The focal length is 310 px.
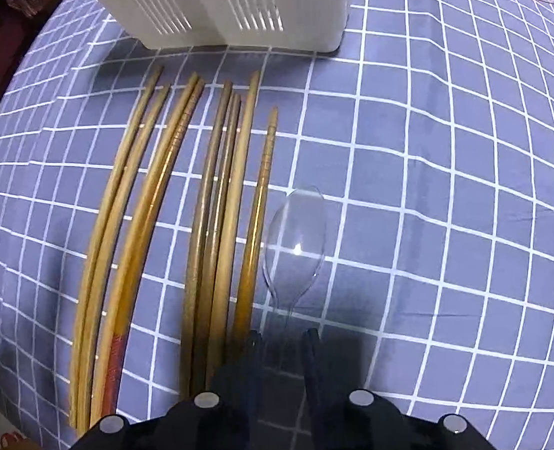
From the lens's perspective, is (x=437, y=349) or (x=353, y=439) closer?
(x=353, y=439)

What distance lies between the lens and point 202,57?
167 millimetres

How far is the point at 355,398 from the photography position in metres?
0.072

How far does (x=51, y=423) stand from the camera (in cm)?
14.1

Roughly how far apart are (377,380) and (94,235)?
0.546 ft

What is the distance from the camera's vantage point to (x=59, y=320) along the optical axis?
152 mm

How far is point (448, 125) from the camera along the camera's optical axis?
0.447ft

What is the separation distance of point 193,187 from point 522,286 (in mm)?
175

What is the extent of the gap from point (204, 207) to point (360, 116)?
0.290 ft

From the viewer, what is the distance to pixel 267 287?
0.446 feet

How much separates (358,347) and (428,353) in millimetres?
34

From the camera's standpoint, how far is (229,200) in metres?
0.143

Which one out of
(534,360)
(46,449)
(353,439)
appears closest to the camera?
(353,439)

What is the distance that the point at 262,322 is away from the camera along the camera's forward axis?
0.437 feet

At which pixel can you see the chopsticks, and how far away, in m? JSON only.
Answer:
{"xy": [199, 244], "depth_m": 0.142}

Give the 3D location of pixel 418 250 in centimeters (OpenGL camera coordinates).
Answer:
(6.4, -1.0, -12.8)

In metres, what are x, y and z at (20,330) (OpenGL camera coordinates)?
(-0.190, -0.069, -0.158)

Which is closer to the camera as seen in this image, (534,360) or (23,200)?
(534,360)
